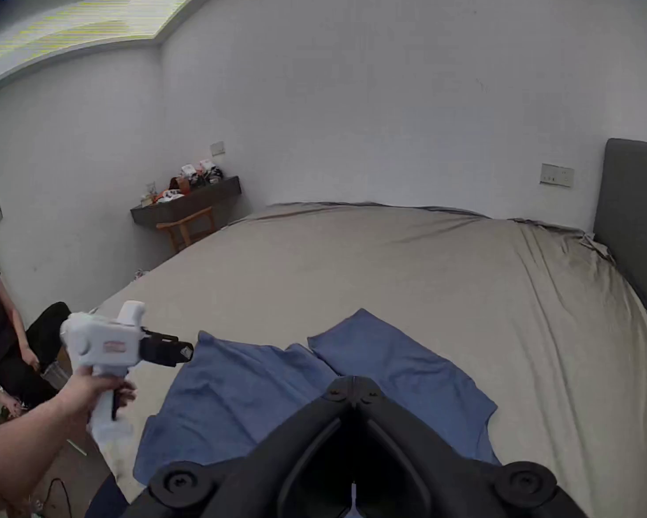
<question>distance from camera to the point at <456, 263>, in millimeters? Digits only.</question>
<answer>712</answer>
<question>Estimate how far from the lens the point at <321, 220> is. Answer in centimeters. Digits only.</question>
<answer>124.5</answer>
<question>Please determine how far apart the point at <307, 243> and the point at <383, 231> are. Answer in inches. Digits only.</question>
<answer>12.5</answer>
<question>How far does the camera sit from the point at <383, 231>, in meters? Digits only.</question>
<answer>1.020</answer>
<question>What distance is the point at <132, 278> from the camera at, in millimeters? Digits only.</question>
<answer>1920</answer>
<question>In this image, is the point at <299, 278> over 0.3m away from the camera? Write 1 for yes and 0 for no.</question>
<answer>1</answer>
